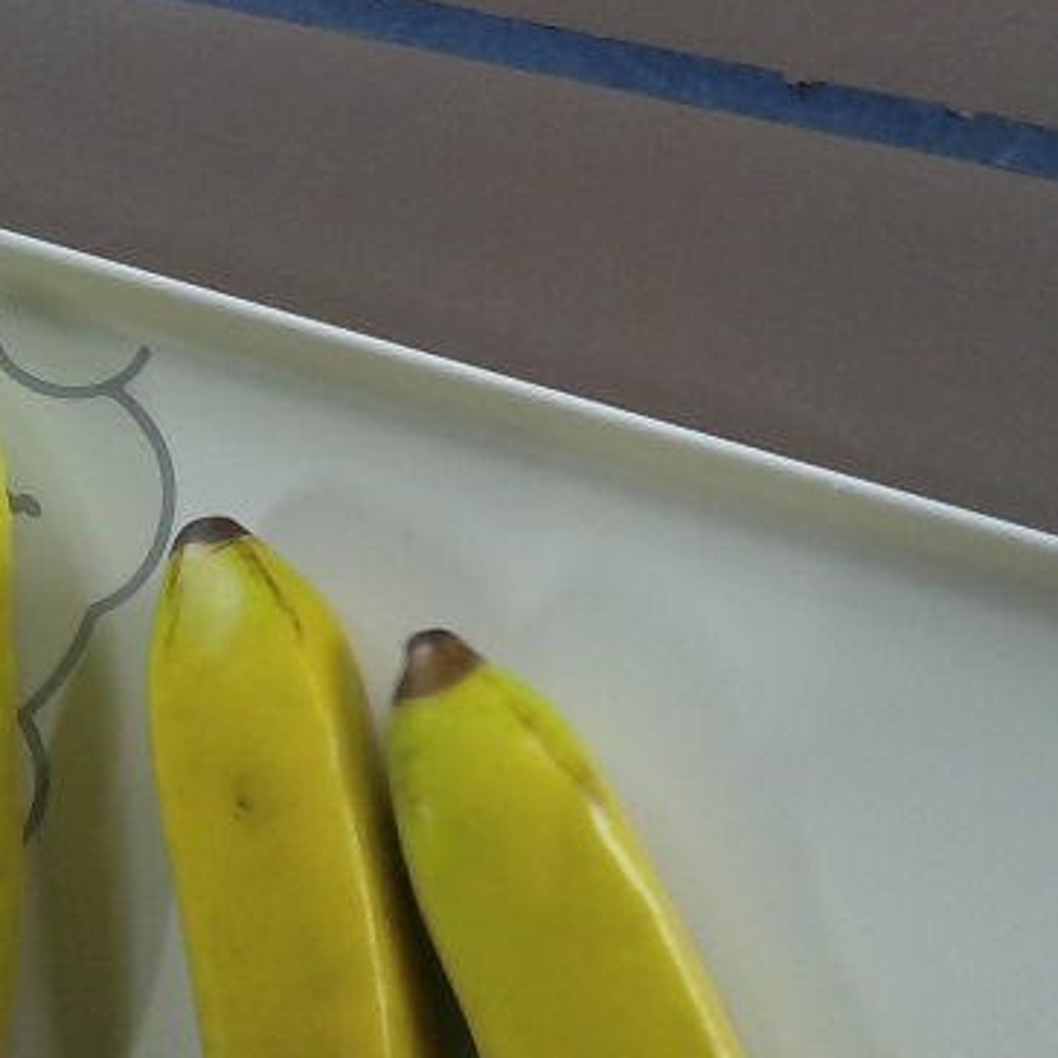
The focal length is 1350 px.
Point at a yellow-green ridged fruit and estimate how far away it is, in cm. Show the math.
Pixel: (559, 940)
Edge pixels: (427, 921), (625, 822)
Size in pixels = sqrt((625 - 427)**2 + (921 - 822)**2) = 221 px
True size ~ 3.2 cm
Distance from the camera = focal length * true size / size in pixels = 1350 * 3.2 / 221 = 19.5 cm
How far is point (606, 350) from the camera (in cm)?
24.4
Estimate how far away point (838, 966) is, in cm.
22.3
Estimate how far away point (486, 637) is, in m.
0.234
